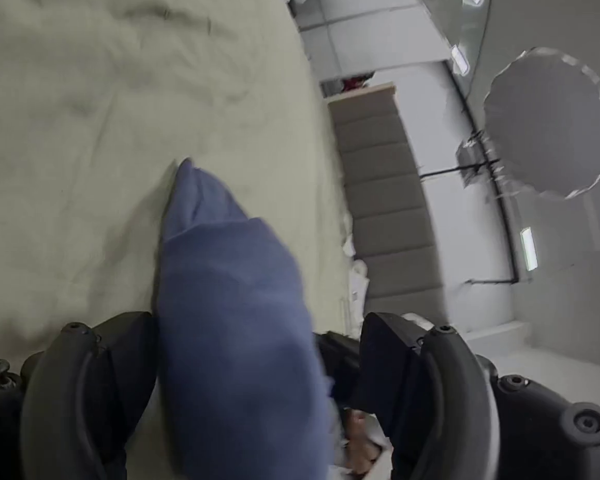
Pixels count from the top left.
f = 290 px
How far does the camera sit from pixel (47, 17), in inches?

~2.3 in.

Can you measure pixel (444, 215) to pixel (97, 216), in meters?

~7.605 m.

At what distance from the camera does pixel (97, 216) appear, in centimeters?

~9.3 cm.

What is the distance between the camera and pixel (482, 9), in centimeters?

~532.7 cm.

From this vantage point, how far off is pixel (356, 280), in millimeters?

~1016 mm.

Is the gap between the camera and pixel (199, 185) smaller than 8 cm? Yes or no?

No.

